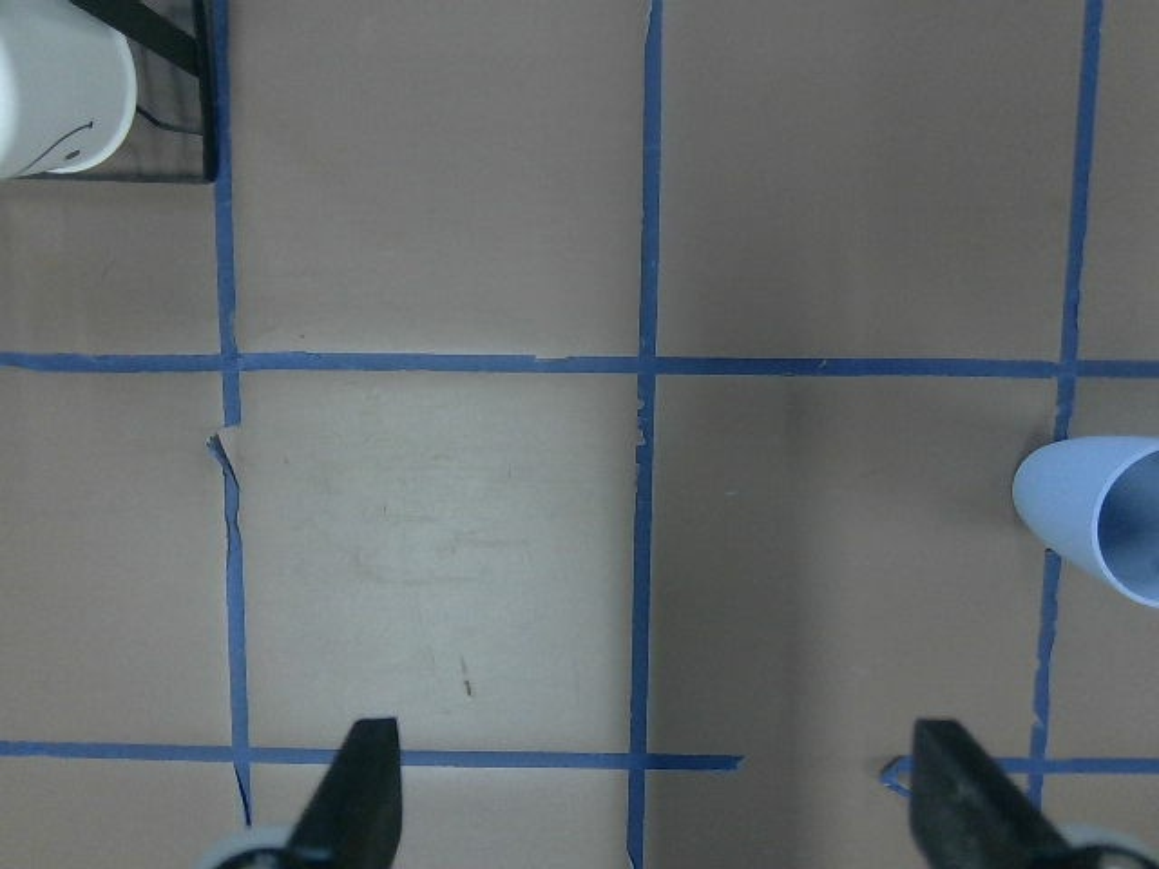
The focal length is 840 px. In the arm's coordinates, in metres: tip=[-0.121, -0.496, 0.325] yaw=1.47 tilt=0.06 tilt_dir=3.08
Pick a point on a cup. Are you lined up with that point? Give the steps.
Cup: pixel (1083, 489)
Going straight down, the gripper lands at: (612, 504)
Error right in the picture ≈ 0.222 m
Error up in the picture ≈ 0.013 m
Picture right, in the arm's axes = (cos(yaw), sin(yaw)) = (cos(1.47), sin(1.47)) = (0.101, 0.995)
Picture up, in the arm's axes = (-sin(yaw), cos(yaw)) = (-0.995, 0.101)
Move = error right * picture right + error up * picture up = 0.222 * (0.101, 0.995) + 0.013 * (-0.995, 0.101) = (0.009, 0.222) m
Target = tip + move = (-0.121, -0.496) + (0.009, 0.222) = (-0.112, -0.274) m
Length of the move = sqrt(0.009^2 + 0.222^2) = 0.222 m
Lined up (within 0.02 m)? 0.222 >= 0.02, so no
